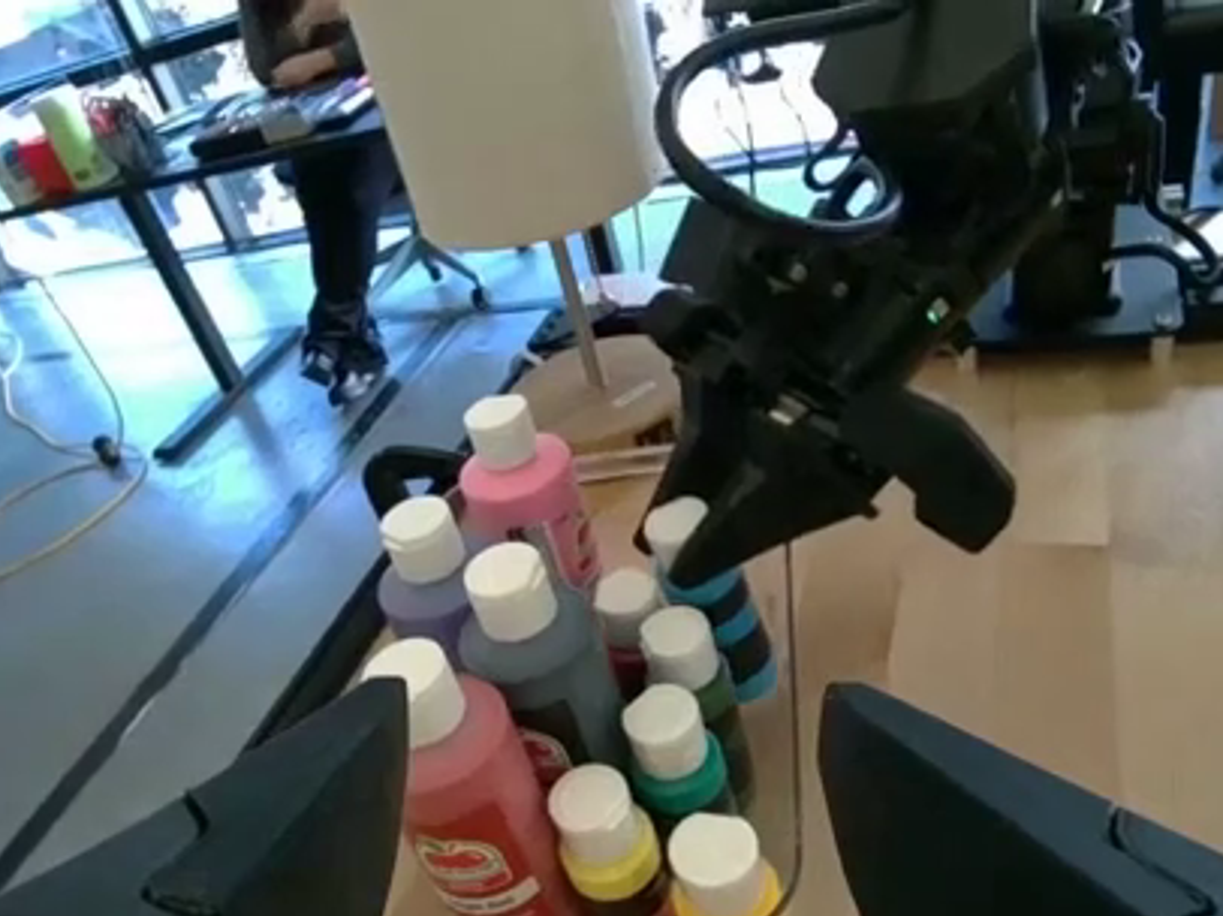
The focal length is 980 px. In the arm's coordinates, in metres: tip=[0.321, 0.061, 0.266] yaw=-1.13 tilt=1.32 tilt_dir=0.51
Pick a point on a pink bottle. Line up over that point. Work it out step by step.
Pink bottle: pixel (483, 833)
Where the gripper would land: below the image
Gap right in the image: about -0.066 m
Gap up in the image: about 0.126 m
Image right, in the arm's axes = (cos(yaw), sin(yaw)) = (cos(-1.13), sin(-1.13)) = (0.427, -0.904)
Image up, in the arm's axes = (-sin(yaw), cos(yaw)) = (0.904, 0.427)
Move = gap right * image right + gap up * image up = -0.066 * (0.427, -0.904) + 0.126 * (0.904, 0.427) = (0.086, 0.113) m
Target = tip + move = (0.321, 0.061) + (0.086, 0.113) = (0.407, 0.174) m
Length of the move = sqrt(0.086^2 + 0.113^2) = 0.142 m
Lined up to begin with (within 0.02 m)? 0.142 >= 0.02, so no
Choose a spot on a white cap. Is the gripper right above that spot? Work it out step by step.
White cap: pixel (507, 589)
Where the gripper would land: below the image
Gap right in the image: about -0.043 m
Gap up in the image: about 0.174 m
Image right, in the arm's axes = (cos(yaw), sin(yaw)) = (cos(-1.13), sin(-1.13)) = (0.427, -0.904)
Image up, in the arm's axes = (-sin(yaw), cos(yaw)) = (0.904, 0.427)
Move = gap right * image right + gap up * image up = -0.043 * (0.427, -0.904) + 0.174 * (0.904, 0.427) = (0.139, 0.113) m
Target = tip + move = (0.321, 0.061) + (0.139, 0.113) = (0.460, 0.174) m
Length of the move = sqrt(0.139^2 + 0.113^2) = 0.179 m
Lined up (within 0.02 m)? 0.179 >= 0.02, so no
